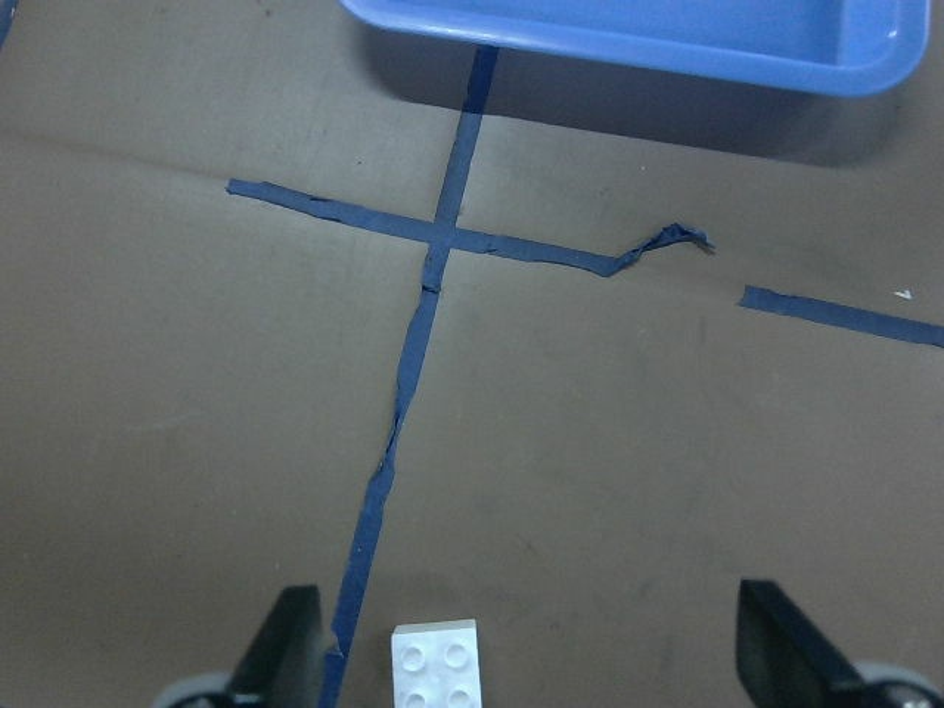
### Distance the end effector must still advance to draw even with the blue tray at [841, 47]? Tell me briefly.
About 183 millimetres, forward only.

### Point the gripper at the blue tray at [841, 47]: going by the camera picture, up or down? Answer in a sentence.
Nudge it up.

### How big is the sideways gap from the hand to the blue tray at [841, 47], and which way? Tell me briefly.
From here, 160 millimetres right.

